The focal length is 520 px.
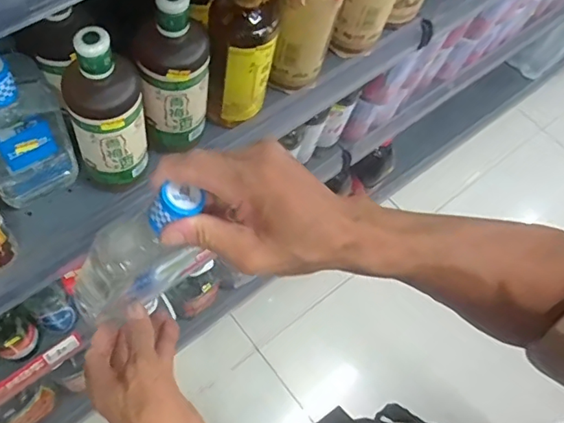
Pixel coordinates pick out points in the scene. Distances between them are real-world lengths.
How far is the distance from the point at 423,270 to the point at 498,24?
0.884 m

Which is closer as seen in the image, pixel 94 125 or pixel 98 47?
pixel 98 47

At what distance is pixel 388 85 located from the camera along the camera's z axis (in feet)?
2.943

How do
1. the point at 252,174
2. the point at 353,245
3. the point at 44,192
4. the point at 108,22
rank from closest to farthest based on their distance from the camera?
the point at 252,174 < the point at 353,245 < the point at 44,192 < the point at 108,22

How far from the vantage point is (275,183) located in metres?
0.294

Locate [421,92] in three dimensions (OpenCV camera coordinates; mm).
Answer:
(270, -241, 1110)

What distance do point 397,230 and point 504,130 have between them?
179.2 centimetres

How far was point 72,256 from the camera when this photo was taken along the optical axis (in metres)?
0.573

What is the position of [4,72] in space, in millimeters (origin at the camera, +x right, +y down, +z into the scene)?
(-225, -113, 384)

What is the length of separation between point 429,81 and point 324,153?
25.9 cm

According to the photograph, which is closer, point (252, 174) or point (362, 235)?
point (252, 174)

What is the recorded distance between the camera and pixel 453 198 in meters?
2.295

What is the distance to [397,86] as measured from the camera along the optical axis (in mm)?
926

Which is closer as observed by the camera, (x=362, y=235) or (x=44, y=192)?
(x=362, y=235)

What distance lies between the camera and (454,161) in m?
2.153

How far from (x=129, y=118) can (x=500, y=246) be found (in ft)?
1.015

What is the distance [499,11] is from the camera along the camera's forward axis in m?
1.020

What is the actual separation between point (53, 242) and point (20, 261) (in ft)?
0.136

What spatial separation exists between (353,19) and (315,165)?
0.411 m

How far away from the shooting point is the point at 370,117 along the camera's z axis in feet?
3.283

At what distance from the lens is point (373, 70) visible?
78.6 centimetres

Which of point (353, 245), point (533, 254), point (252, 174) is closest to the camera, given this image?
point (252, 174)

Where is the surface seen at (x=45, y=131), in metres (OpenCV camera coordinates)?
(-0.222, -0.076, 0.452)
